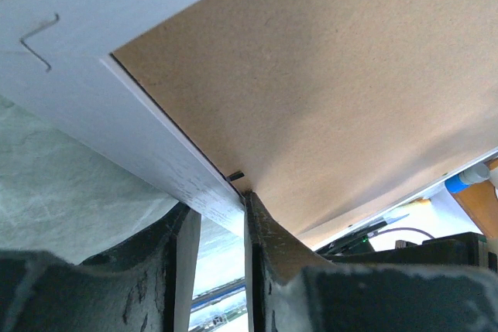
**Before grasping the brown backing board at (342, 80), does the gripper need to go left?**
Nope.

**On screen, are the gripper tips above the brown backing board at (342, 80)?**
Nope.

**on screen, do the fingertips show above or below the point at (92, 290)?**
Above.

